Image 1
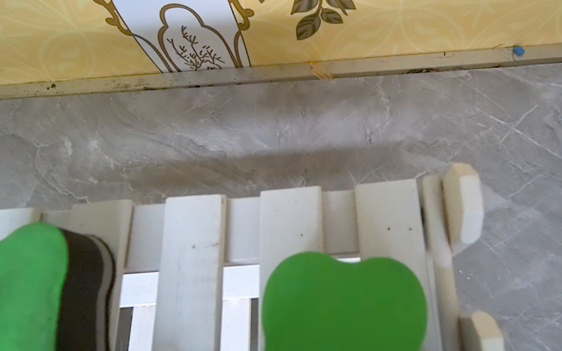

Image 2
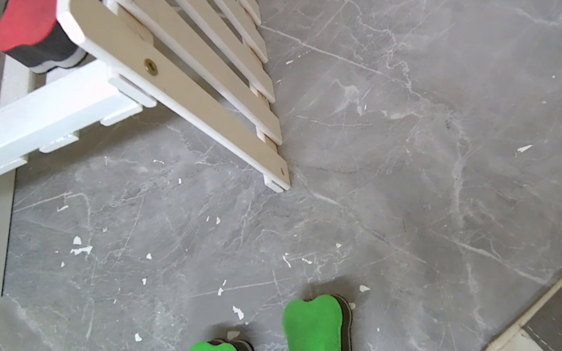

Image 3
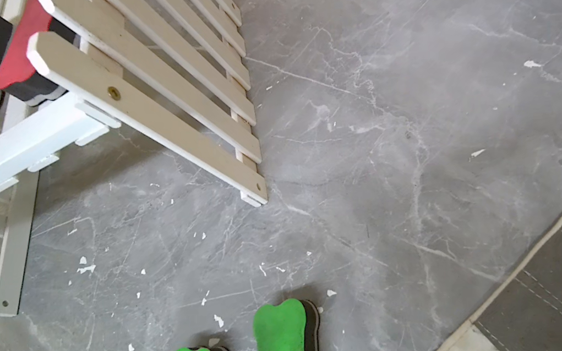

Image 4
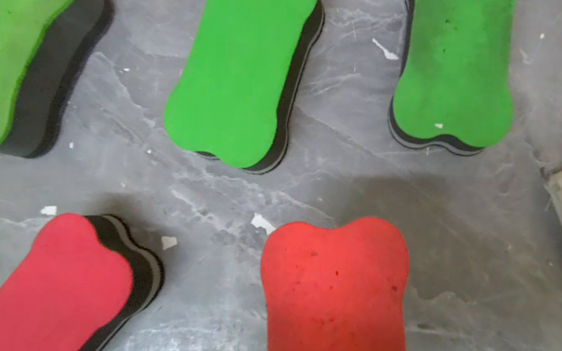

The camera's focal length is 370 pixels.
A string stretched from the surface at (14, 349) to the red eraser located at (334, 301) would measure 11.3 cm.
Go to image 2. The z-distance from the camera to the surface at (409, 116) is 25.3 cm.
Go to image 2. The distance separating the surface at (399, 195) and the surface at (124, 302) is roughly 22.6 cm.
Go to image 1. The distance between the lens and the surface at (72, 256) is 10.9 cm.
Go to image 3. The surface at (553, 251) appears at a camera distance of 18.5 cm.
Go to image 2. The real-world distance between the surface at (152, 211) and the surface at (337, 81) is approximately 18.2 cm.
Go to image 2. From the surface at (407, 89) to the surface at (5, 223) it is 38.4 cm.
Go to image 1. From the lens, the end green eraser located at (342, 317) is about 9.0 cm away.
